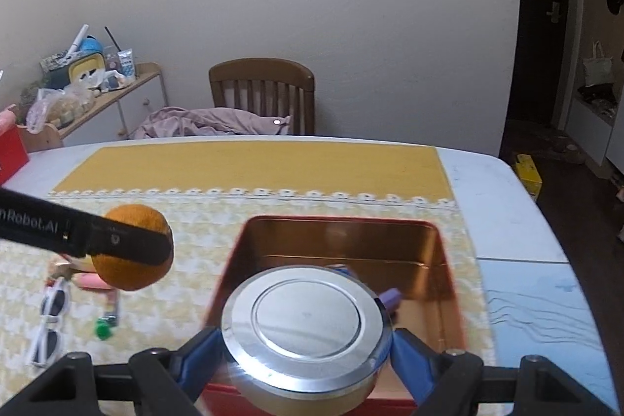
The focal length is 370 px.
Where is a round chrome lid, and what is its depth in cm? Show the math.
Position in the image: (303, 329)
Edges: (222, 329), (390, 329)
Size in the image = 390 - 222 = 168 px
Physical size ~ 6.0 cm
Distance from the camera = focal length * physical size / size in the image = 370 * 6.0 / 168 = 13.2 cm
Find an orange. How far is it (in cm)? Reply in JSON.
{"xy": [122, 273], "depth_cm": 19.2}
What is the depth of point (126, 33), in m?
1.110
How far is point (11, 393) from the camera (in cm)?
25.9
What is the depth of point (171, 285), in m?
0.373
